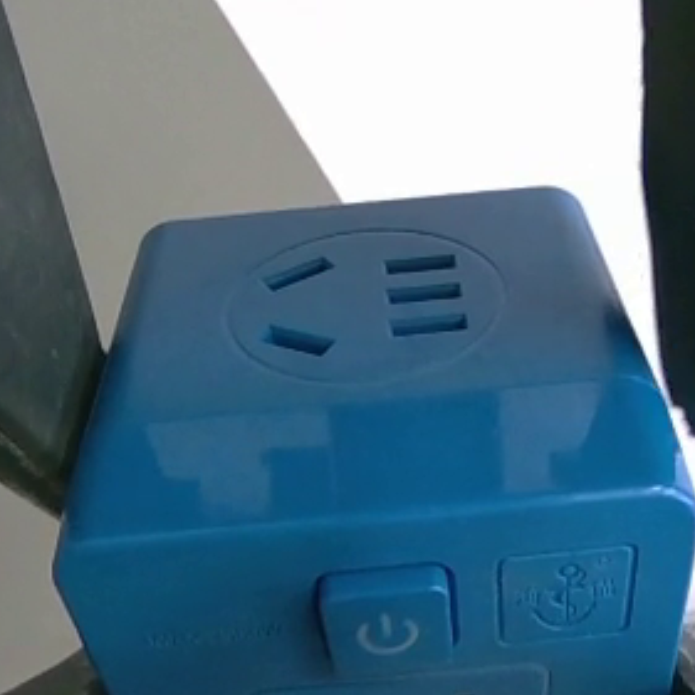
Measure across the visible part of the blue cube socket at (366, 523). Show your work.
True size ≈ 5.6 cm
Endpoints: (58, 555), (691, 490)
Apparent size = sqrt((691 - 58)^2 + (555 - 490)^2) = 636 px
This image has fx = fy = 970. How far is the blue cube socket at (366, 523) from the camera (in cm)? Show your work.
Depth = focal length * true size / apparent size = 970 * 5.6 / 636 = 8.5 cm
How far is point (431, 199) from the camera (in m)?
0.120
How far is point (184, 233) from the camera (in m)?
0.118
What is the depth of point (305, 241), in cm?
11.5
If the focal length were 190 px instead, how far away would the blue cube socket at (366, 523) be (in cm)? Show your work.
Depth = focal length * true size / apparent size = 190 * 5.6 / 636 = 1.7 cm
